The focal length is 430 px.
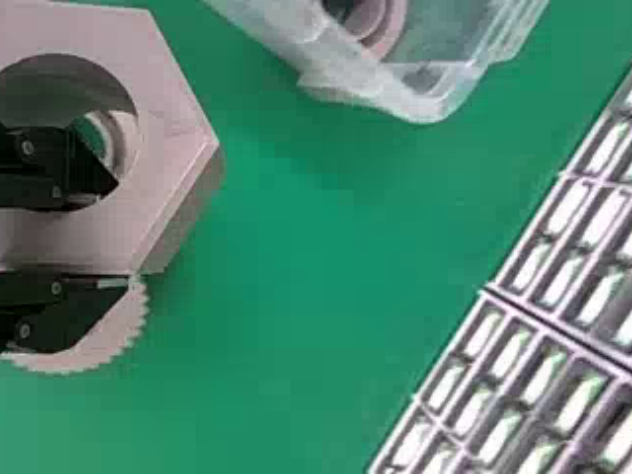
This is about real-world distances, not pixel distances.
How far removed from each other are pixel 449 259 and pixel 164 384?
1.110ft

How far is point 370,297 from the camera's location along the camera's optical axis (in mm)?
474

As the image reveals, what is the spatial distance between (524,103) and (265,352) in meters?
0.388

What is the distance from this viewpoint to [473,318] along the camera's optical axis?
537 mm

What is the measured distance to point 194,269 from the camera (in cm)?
37.5

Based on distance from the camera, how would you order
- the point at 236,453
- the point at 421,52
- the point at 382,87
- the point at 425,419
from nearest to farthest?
the point at 382,87 < the point at 421,52 < the point at 236,453 < the point at 425,419

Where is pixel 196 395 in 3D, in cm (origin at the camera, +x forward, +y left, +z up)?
(42.1, 12.0, -16.0)

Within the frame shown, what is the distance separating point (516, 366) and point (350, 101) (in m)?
0.344

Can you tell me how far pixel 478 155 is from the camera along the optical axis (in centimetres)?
47.1

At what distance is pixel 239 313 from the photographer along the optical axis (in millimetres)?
410

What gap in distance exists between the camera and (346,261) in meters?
0.443

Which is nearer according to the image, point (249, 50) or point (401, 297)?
point (249, 50)

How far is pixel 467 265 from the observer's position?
52.2 cm

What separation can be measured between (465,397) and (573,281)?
0.581 ft

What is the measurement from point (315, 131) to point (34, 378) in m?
0.321

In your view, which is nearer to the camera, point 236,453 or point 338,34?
point 338,34

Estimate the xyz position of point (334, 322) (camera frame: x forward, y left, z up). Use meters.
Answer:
(0.464, -0.020, -0.093)

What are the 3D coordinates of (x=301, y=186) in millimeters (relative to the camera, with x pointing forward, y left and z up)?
(393, 14, 46)

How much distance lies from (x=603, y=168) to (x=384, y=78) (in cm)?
38.5

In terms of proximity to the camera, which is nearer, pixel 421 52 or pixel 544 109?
pixel 421 52

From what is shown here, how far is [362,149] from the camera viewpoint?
40.7cm

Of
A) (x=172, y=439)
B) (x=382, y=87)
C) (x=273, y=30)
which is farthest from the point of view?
(x=172, y=439)

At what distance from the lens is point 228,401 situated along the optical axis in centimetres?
44.0
